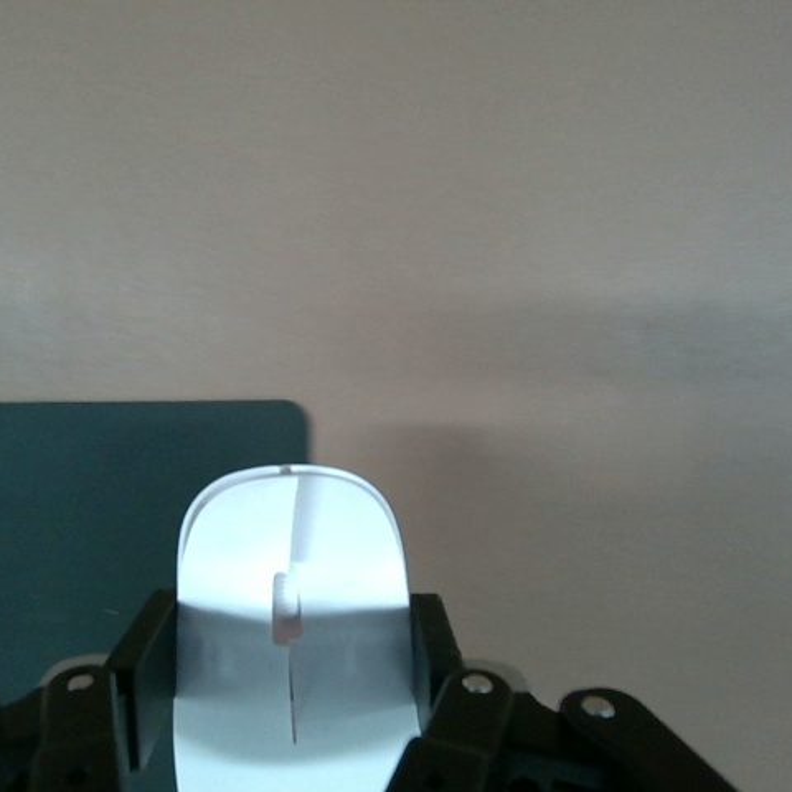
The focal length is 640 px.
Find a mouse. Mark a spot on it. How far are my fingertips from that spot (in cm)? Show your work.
Where the fingertips would meet: pixel (295, 644), depth ≈ 16.4 cm
Mouse: pixel (292, 637), depth ≈ 14.1 cm
Ahead = object depth - fingertip depth = 14.1 - 16.4 = -2.3 cm
Right of the fingertips ≈ 0.1 cm
Down from the fingertips ≈ -1.0 cm
Straight-line distance = √(ahead² + right² + down²) = √((-2.3)² + 0.1² + (-1.0)²) = 2.5 cm
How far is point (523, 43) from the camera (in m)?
0.238
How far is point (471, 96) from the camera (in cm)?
24.1
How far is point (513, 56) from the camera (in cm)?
23.8
